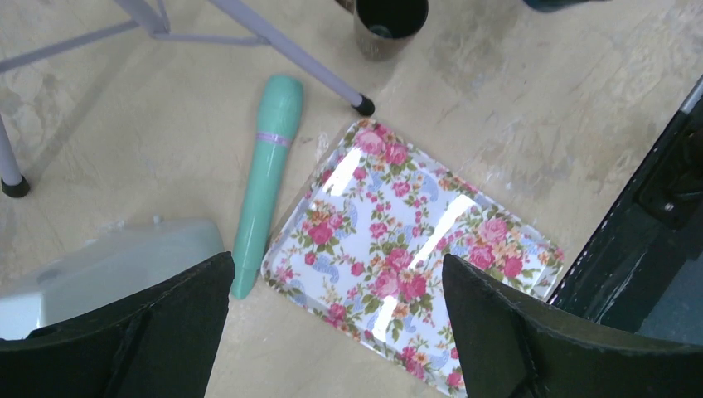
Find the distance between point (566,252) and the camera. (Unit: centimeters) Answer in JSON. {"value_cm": 42.7}
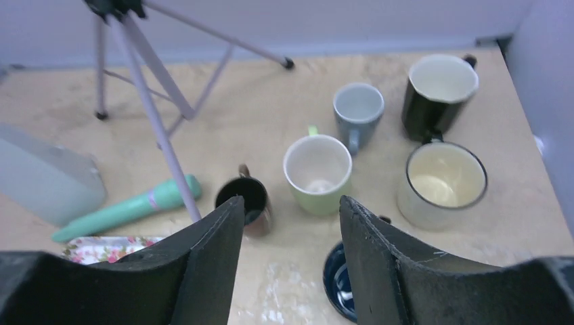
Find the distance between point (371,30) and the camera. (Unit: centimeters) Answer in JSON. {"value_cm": 56.4}
